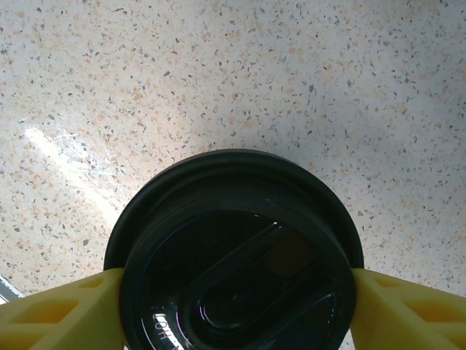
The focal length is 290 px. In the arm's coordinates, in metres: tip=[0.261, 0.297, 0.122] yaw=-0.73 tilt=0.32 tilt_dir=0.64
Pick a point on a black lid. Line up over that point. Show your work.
Black lid: at (238, 251)
Going straight down, the gripper lands at: (238, 283)
Offset right in the picture ~ 0.000 m
Offset up in the picture ~ 0.013 m
Picture right, in the arm's axes = (cos(yaw), sin(yaw)) = (cos(-0.73), sin(-0.73)) = (0.745, -0.667)
Picture up, in the arm's axes = (-sin(yaw), cos(yaw)) = (0.667, 0.745)
Move = offset right * picture right + offset up * picture up = 0.000 * (0.745, -0.667) + 0.013 * (0.667, 0.745) = (0.009, 0.010) m
Target = tip + move = (0.261, 0.297) + (0.009, 0.010) = (0.270, 0.307) m
Distance to move = sqrt(0.009**2 + 0.010**2) = 0.013 m
Lined up before moving (within 0.02 m)? 0.013 < 0.02, so yes
